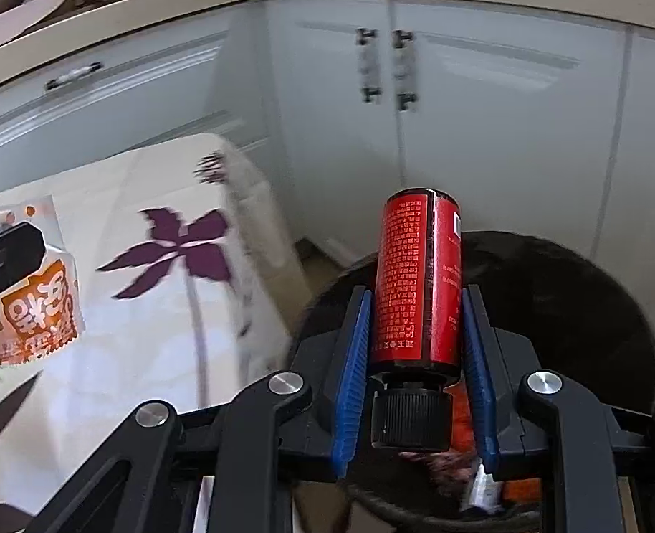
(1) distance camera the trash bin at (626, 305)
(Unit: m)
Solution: Roughly 0.288m.
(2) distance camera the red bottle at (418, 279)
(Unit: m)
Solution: Roughly 0.111m.
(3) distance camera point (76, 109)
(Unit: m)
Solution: Roughly 0.704m.
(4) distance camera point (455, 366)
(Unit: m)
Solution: Roughly 0.104m.
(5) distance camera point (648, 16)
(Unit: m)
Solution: Roughly 0.260m.
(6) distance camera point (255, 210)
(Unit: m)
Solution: Roughly 0.584m.
